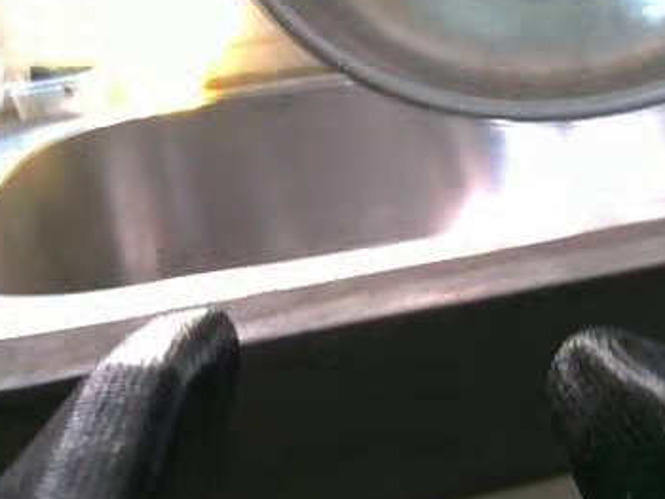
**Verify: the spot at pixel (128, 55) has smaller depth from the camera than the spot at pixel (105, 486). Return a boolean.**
False

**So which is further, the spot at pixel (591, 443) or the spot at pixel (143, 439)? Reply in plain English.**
As for the spot at pixel (591, 443) and the spot at pixel (143, 439), the farther away is the spot at pixel (591, 443).

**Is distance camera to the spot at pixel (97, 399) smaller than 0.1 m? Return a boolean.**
True

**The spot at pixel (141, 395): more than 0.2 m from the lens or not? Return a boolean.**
False

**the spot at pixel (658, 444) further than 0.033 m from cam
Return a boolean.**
True

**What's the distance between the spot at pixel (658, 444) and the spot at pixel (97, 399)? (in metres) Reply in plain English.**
From the spot at pixel (658, 444) to the spot at pixel (97, 399) it is 0.053 m.

